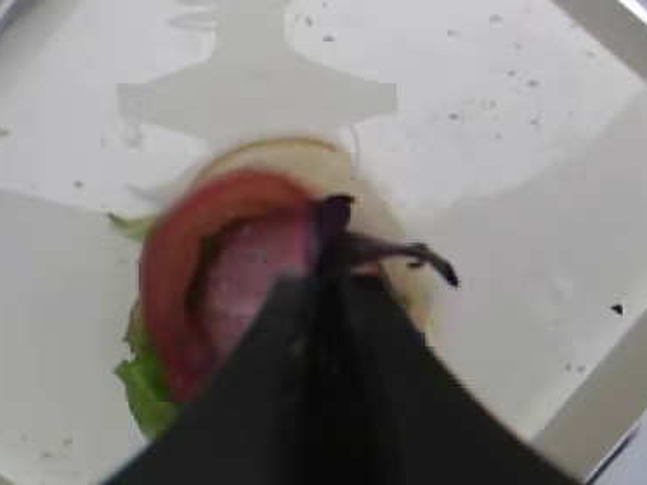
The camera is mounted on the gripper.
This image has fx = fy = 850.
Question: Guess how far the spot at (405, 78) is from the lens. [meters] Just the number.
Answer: 0.264

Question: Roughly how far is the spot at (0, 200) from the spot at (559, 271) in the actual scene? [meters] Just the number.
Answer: 0.181

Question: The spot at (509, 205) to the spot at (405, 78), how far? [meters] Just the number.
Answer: 0.055

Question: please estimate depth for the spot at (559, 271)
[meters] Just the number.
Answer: 0.287

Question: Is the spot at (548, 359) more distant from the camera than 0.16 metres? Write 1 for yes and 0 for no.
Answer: 1

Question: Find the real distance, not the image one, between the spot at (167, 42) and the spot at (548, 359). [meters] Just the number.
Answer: 0.165

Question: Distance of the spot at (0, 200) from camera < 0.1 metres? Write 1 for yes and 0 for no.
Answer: 0

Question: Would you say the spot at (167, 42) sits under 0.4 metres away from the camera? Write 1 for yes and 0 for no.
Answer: 1

